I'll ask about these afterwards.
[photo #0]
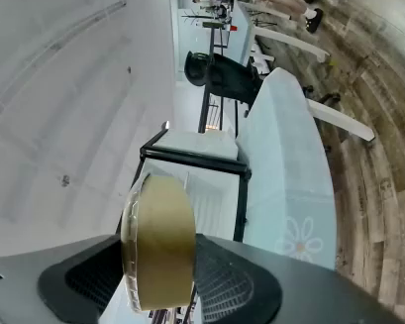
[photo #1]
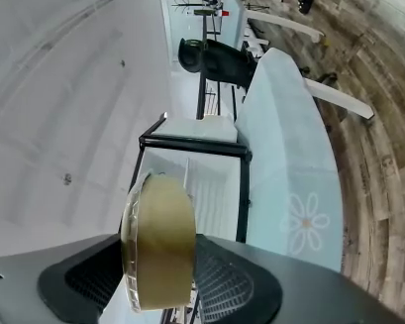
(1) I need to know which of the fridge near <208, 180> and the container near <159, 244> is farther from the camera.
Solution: Comparing how far the fridge near <208, 180> and the container near <159, 244> are from the camera, the farther is the fridge.
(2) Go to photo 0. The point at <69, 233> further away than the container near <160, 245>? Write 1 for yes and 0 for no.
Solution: 1
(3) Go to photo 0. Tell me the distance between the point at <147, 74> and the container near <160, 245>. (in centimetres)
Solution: Going straight from the point at <147, 74> to the container near <160, 245> covers 530 cm.
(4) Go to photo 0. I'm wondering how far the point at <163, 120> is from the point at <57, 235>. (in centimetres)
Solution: From the point at <57, 235> to the point at <163, 120> it is 475 cm.
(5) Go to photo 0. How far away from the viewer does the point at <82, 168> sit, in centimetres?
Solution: The point at <82, 168> sits 254 cm from the camera.
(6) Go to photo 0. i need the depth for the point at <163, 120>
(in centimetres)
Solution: Seen from the camera, the point at <163, 120> lies at a depth of 524 cm.
